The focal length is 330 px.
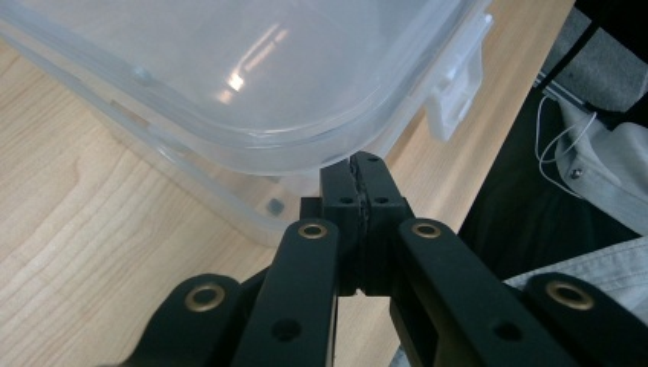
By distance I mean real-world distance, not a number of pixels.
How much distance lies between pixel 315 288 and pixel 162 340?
1.01 inches

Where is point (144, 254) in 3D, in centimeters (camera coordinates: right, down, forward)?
(-11.8, 4.7, 21.8)

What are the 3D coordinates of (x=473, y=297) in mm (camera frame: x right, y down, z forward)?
(25, 19, 56)

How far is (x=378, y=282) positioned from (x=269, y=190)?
0.169m

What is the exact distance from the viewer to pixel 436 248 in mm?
70

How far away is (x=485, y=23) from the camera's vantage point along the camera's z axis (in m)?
0.201

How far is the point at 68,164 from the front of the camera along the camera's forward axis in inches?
8.90

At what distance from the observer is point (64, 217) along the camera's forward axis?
0.215 m

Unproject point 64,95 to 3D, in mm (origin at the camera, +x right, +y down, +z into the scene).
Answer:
(-188, -64, 240)

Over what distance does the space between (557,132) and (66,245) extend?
473 mm

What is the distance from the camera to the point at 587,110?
1.172 metres

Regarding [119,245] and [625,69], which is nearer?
[119,245]

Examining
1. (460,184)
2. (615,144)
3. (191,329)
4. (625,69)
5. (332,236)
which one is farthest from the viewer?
(625,69)

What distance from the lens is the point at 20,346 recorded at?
0.627 feet

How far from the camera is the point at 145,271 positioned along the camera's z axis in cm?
21.5

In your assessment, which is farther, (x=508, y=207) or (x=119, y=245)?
(x=508, y=207)

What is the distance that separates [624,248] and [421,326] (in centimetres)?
26.1

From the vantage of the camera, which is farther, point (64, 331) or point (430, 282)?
point (64, 331)

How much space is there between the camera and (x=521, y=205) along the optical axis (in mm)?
330

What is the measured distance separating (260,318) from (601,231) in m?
0.340

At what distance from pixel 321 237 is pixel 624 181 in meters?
0.353

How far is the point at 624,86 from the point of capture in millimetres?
1280

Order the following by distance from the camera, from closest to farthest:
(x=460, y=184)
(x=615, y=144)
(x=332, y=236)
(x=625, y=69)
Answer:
(x=332, y=236) < (x=460, y=184) < (x=615, y=144) < (x=625, y=69)
